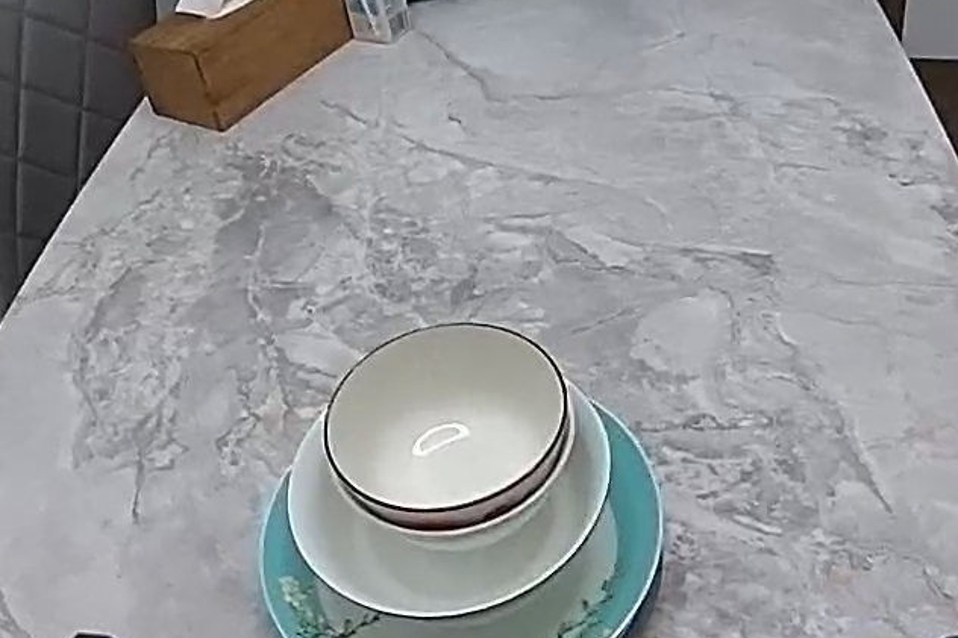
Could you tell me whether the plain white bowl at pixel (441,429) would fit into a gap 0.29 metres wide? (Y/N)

Y

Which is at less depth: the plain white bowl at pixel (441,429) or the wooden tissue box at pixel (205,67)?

The plain white bowl

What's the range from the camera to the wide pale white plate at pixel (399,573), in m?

About 0.421 metres

